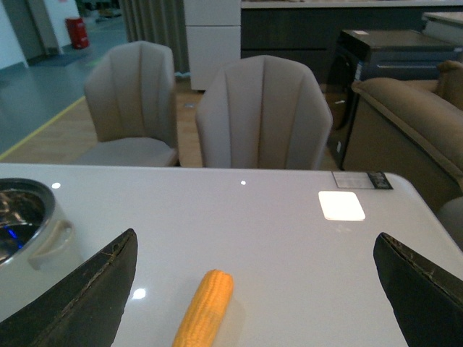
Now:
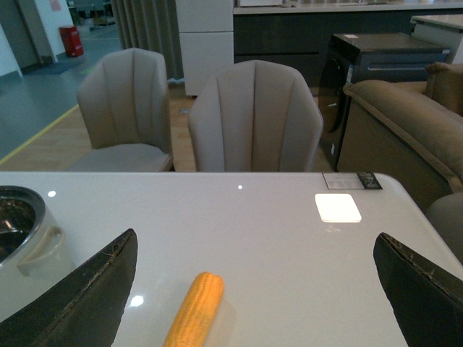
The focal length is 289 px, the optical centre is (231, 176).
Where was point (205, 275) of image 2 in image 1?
[214, 272]
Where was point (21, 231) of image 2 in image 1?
[30, 224]
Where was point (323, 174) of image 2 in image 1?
[333, 173]
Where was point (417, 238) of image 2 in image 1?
[427, 240]
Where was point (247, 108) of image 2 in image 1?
[255, 104]
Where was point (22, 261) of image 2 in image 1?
[32, 255]
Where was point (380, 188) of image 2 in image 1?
[391, 188]
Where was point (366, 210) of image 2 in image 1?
[376, 210]
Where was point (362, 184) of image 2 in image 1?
[372, 184]
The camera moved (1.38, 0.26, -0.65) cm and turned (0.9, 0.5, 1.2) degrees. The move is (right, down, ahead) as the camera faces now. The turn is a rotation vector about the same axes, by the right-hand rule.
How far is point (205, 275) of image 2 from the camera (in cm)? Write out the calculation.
Match in image 1: (214, 272)
Lens distortion: small
With the camera's turn undone = (214, 272) rotated by (-0.9, -0.5, -1.2) degrees = (213, 277)
Shift in x = 213 - 205 = 8 px, too small to triangulate
Depth by eye ≈ 43.7 cm
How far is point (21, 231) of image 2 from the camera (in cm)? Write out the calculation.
Match in image 1: (30, 224)
Lens distortion: small
With the camera's turn undone = (30, 224) rotated by (-0.9, -0.5, -1.2) degrees = (27, 233)
Shift in x = 27 - 21 = 6 px, too small to triangulate
Depth by eye ≈ 47.2 cm
